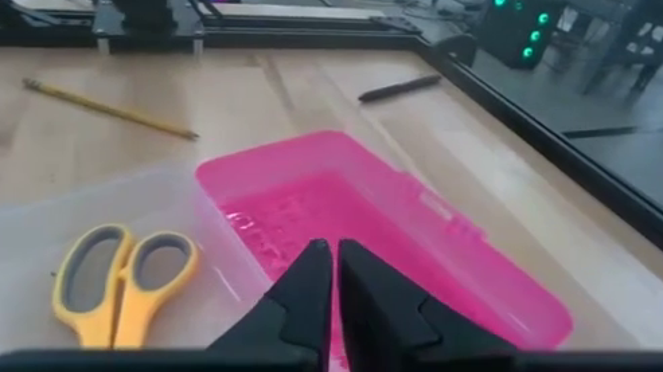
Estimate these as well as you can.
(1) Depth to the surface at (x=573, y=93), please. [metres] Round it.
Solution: Approx. 3.14 metres
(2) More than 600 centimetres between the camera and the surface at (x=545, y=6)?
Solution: No
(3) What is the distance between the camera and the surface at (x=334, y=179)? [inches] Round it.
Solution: Approx. 14 inches
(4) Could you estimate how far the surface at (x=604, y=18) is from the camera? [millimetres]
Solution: Approx. 3004 millimetres
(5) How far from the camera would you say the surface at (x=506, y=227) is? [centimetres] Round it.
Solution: Approx. 35 centimetres
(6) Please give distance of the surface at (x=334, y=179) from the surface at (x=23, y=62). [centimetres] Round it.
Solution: Approx. 36 centimetres
